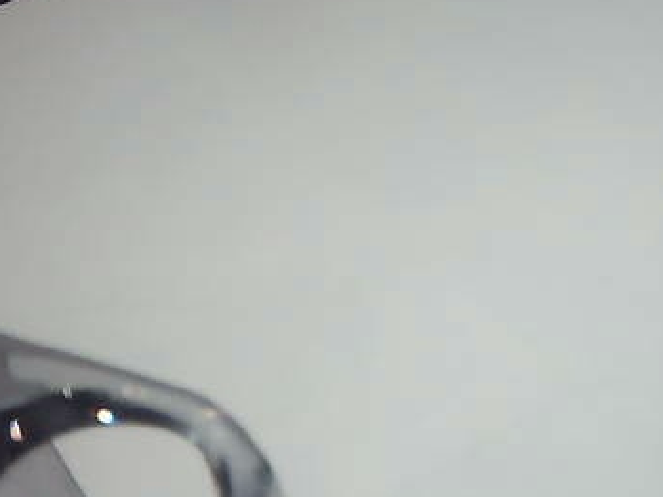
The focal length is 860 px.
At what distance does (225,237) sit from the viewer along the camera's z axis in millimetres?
307

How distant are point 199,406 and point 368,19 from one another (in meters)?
0.250

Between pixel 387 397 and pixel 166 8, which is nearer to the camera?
pixel 387 397

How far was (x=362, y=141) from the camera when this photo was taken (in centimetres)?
33.4

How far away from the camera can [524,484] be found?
18.7 cm

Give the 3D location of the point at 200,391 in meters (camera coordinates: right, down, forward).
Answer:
(-0.036, 0.040, 0.246)

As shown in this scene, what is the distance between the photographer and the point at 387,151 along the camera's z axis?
0.324 m

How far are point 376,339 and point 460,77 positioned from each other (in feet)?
0.505

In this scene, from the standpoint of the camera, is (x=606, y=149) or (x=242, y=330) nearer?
(x=242, y=330)

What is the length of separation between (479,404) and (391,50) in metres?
0.223

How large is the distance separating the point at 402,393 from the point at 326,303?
48 mm

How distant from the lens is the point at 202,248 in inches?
11.98

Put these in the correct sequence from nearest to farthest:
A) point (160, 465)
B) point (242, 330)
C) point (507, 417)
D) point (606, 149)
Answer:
point (507, 417) < point (160, 465) < point (242, 330) < point (606, 149)

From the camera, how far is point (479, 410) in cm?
20.9

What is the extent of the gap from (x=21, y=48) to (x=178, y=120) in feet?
0.591

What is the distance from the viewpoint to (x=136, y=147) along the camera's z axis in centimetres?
38.4

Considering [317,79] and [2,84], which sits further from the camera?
[2,84]

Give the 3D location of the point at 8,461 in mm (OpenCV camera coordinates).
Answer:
(-32, 22, 90)

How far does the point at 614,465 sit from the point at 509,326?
0.181 feet

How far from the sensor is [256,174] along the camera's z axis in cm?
33.7

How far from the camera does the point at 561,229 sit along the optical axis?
0.843 ft

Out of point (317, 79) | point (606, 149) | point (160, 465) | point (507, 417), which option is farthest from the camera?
point (317, 79)

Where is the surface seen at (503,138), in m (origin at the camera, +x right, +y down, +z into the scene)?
(0.062, -0.040, 0.309)
